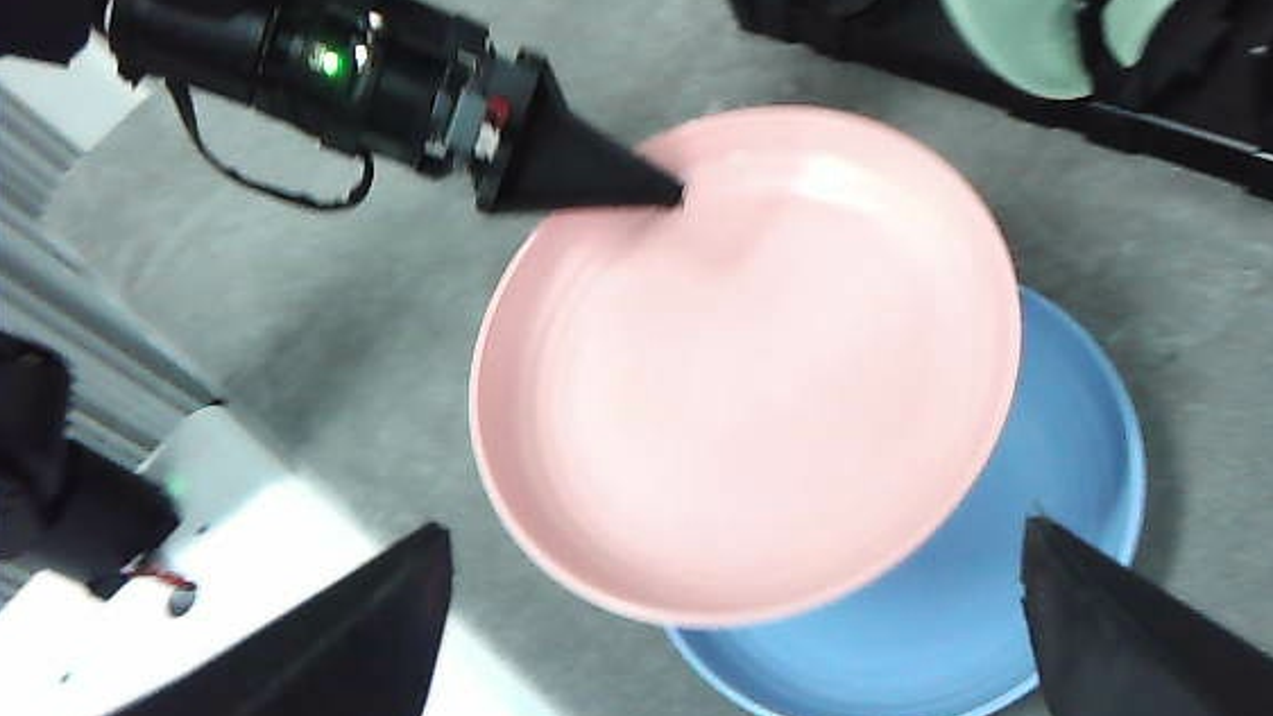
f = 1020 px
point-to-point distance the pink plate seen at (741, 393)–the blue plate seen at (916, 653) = 11.6 cm
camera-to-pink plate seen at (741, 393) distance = 37.1 cm
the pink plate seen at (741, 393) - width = 19.7 cm
